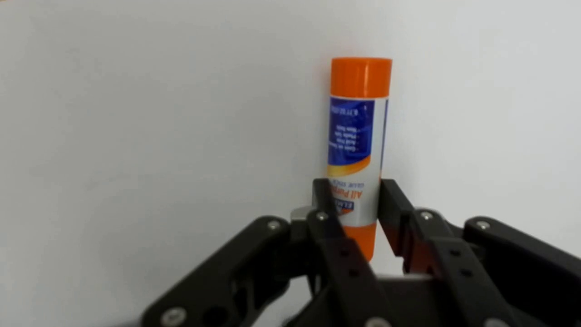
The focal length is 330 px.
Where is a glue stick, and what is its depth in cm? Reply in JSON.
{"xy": [360, 74], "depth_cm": 14.1}
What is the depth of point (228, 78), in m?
0.166
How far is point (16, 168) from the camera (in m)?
0.170
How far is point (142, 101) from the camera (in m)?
0.164
